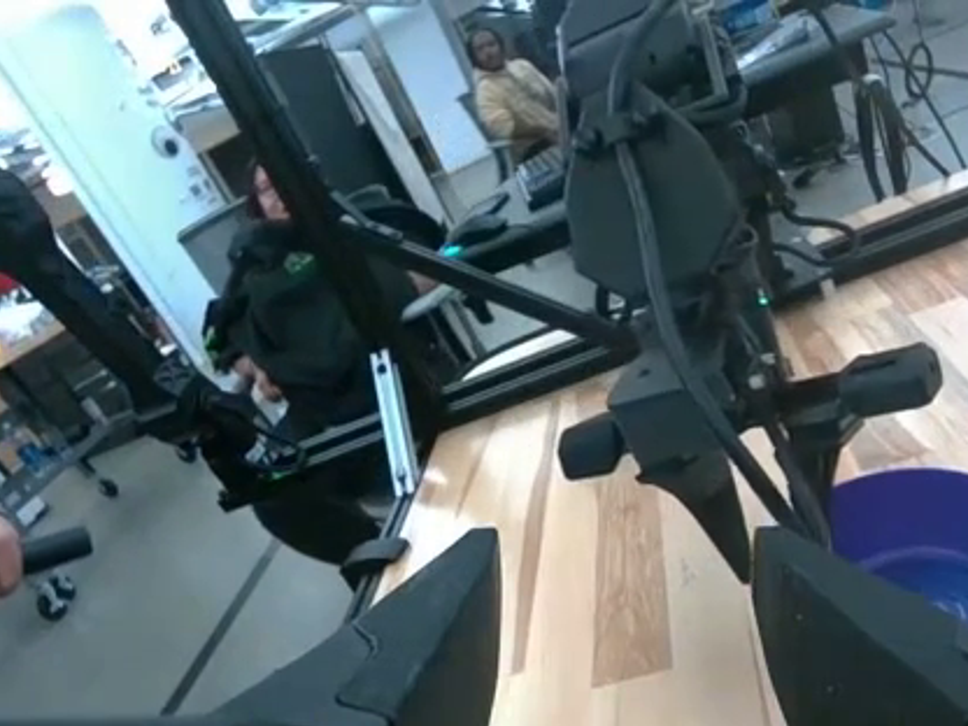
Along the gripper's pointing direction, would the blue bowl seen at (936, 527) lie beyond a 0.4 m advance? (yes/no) no
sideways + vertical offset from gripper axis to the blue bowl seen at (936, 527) 0.176 m to the right / 0.121 m down
